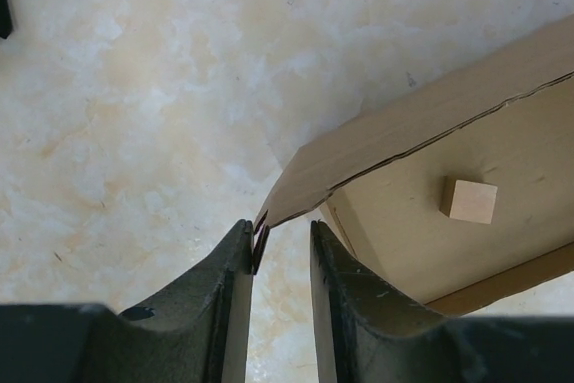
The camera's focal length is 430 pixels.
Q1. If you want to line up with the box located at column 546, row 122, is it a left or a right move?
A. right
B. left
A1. A.

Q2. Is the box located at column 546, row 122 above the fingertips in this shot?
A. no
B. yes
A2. B.

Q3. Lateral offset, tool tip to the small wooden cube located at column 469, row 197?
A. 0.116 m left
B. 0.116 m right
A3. B.

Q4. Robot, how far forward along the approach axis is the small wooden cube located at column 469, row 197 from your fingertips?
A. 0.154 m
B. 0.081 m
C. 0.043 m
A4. B.

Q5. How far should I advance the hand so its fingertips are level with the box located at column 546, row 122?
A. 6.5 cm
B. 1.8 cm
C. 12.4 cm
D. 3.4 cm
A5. C.

